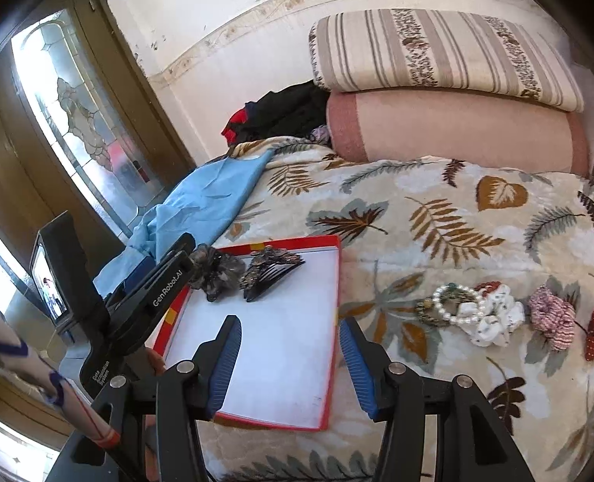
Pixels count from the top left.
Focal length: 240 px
### Let me know the depth of point (205, 227).
a. 3911 mm
b. 523 mm
c. 2000 mm
d. 1023 mm
b. 523 mm

### How far is point (231, 93) from me, looking through this camera?
a. 293 mm
b. 514 mm
c. 901 mm
d. 1581 mm
c. 901 mm

### Say the depth of point (340, 216).
a. 244 mm
b. 139 mm
c. 79 mm
d. 428 mm
d. 428 mm

### When you look at this photo, can you tell me which of the two, point (330, 131) or point (213, 296), is positioned farther away from the camera that took it?
a. point (213, 296)
b. point (330, 131)
b. point (330, 131)

### Farther one, point (266, 99) or point (175, 337)?
a. point (175, 337)
b. point (266, 99)
b. point (266, 99)

